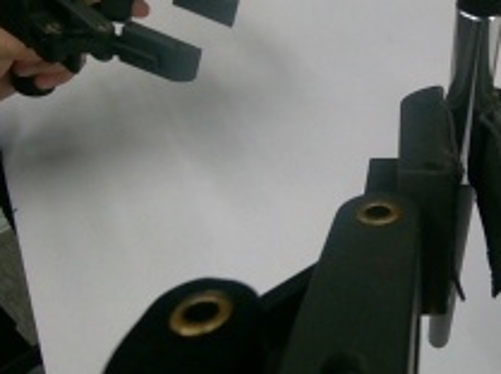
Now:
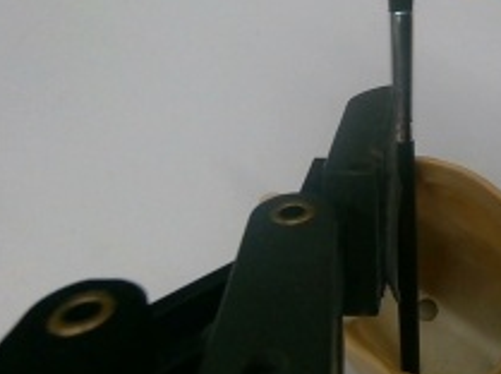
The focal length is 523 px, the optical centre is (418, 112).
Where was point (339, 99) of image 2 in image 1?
out of view
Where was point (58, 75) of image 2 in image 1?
[444, 43]
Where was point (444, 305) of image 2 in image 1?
out of view
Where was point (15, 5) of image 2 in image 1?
out of view
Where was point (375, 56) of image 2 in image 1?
out of view
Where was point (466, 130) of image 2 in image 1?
out of view
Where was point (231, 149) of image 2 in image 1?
out of view
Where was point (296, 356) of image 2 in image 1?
on the gripper
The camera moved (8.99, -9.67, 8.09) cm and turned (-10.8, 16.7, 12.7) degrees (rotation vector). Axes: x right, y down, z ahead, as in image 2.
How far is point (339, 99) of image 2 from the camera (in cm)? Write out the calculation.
Match in image 1: out of view, so can't triangulate
Depth ≈ 28.1 cm
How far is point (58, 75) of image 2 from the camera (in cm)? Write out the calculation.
Match in image 1: (444, 43)
Lens distortion: small
Without the rotation = (444, 43) rotated by (10.8, -16.7, -12.7) degrees = (258, -52)
Disparity in x = 258 - 58 = 200 px
Pixels from centre = 258 - 418 = -160 px
Depth = (focal length · move right - pixels from centre · move ahead) / disparity = (523 · 8.99 - (-160) · 8.09) / 200 = (4701.77 - (-1294.4)) / 200 = 5996.17 / 200 = 30.0 cm
